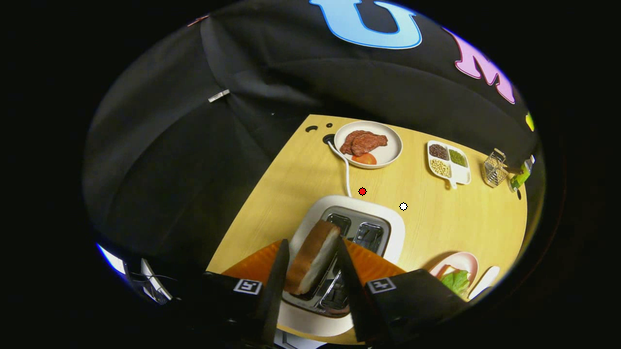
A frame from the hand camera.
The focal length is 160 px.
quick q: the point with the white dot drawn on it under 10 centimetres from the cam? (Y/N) N
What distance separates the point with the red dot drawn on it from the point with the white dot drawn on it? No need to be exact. 11 centimetres
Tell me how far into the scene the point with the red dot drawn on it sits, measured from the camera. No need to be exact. 37 centimetres
